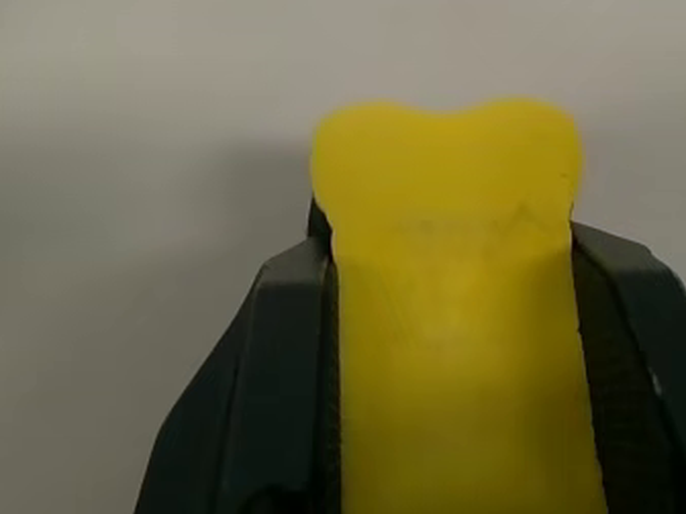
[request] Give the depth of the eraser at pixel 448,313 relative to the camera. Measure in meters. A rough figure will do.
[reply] Approx. 0.09 m.
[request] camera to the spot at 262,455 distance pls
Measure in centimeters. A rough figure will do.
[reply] Approx. 6 cm.
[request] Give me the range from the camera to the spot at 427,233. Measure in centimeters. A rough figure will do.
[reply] Approx. 9 cm.
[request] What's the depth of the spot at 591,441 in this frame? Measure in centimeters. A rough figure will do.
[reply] Approx. 8 cm.
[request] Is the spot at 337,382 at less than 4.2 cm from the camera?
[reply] No.
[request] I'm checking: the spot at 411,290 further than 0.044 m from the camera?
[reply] Yes.
